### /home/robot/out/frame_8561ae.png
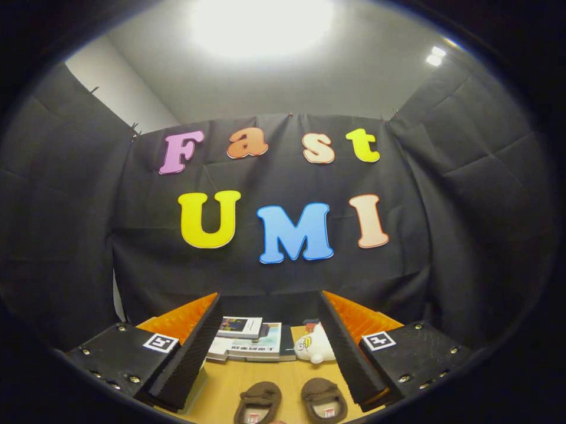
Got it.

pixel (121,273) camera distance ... 78.0 centimeters.
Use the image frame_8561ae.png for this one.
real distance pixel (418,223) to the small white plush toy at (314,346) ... 85.3 centimeters.
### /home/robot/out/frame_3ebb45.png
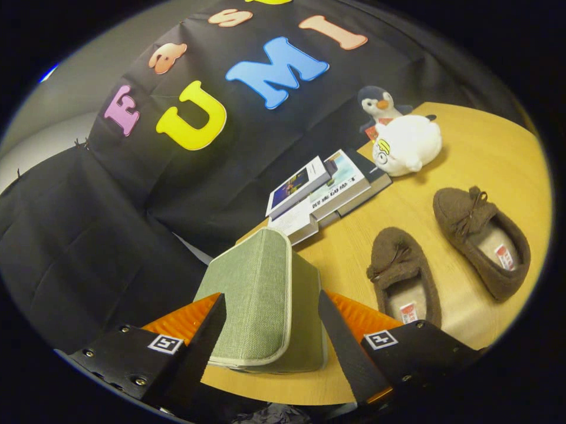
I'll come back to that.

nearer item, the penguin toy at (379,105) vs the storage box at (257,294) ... The storage box.
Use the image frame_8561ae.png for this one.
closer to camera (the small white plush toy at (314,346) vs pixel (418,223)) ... The small white plush toy at (314,346).
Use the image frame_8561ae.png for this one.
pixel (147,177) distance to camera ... 96.9 centimeters.
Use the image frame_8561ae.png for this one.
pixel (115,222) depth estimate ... 83.5 centimeters.
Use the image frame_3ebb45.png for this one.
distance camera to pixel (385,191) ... 41.2 centimeters.
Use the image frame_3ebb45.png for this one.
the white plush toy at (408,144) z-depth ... 33.2 centimeters.
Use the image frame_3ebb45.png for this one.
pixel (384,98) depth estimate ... 37.4 centimeters.
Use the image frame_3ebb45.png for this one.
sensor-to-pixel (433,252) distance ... 23.5 centimeters.
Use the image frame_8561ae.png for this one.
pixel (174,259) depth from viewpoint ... 85.7 centimeters.
